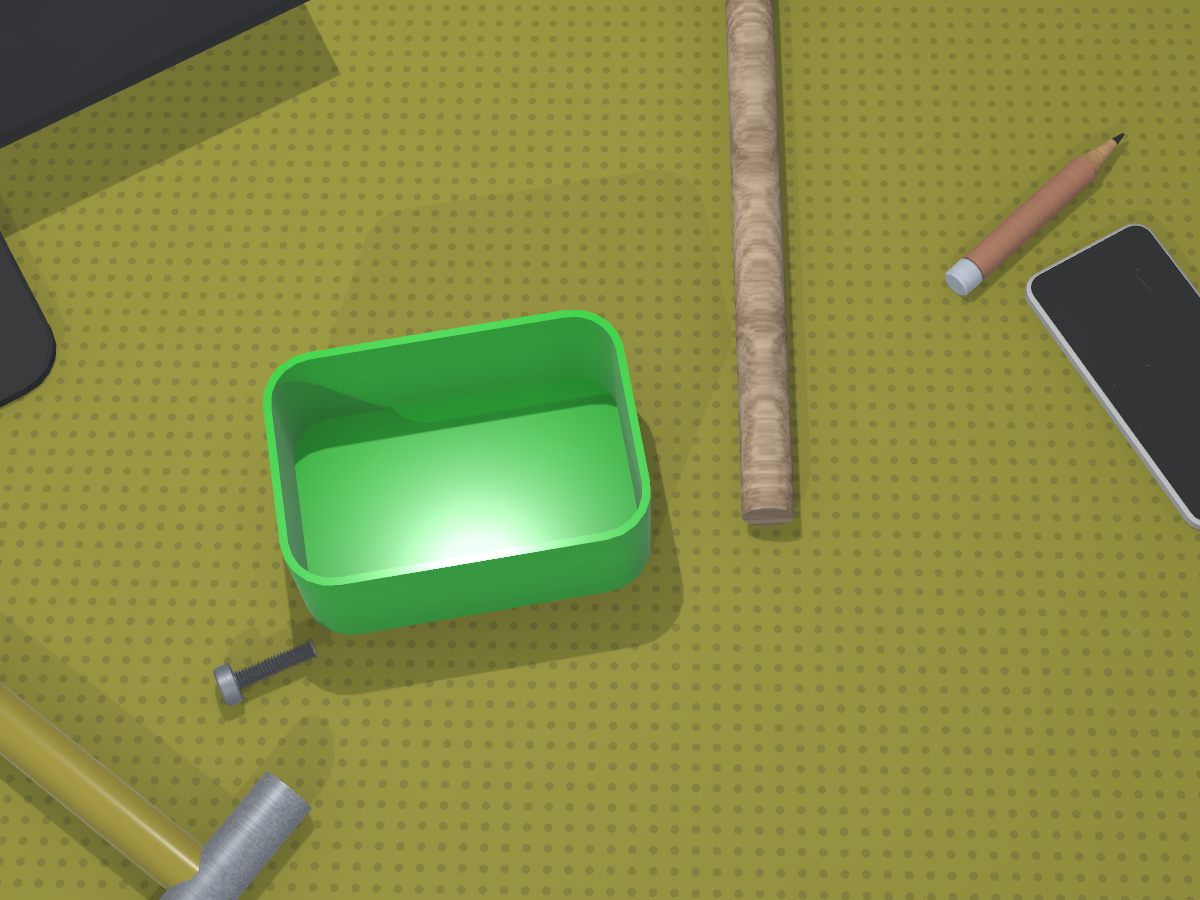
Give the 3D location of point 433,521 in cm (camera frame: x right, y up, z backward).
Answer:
(-8.0, -3.4, -102.2)

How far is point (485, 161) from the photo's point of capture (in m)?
1.100

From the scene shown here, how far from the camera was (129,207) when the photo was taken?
109.4 centimetres

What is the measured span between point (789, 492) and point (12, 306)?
1.310ft

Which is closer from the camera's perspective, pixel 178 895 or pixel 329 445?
pixel 178 895

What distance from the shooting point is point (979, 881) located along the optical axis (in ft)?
3.128

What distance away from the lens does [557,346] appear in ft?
3.322

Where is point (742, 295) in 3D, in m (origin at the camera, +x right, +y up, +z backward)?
(0.070, 0.076, -1.044)

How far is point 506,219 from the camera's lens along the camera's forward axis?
108.7 cm

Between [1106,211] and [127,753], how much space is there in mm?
554

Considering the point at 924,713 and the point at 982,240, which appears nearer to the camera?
the point at 924,713

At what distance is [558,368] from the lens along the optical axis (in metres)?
1.036

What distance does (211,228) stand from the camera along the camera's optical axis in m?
1.089

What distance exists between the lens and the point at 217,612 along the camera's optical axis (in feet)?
3.312

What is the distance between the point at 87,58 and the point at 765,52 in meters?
0.342

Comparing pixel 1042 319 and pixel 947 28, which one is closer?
pixel 1042 319

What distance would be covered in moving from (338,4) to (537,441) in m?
0.279
